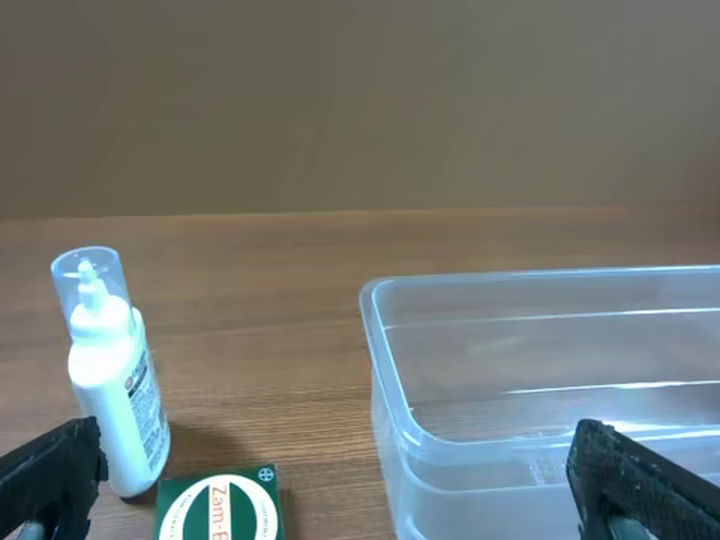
Q: to reach the dark green ointment box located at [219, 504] the gripper should move how much each direction in its frame
Give it in meters.
A: left 0.059, down 0.138 and forward 0.094
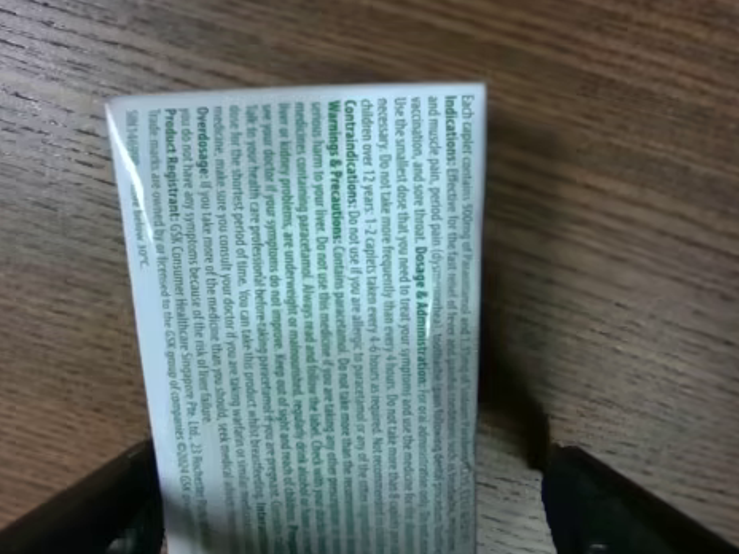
Q: to reach the white label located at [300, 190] the gripper should move how much each direction in its frame
Give it in meters.
A: left 0.009, up 0.053 and back 0.005
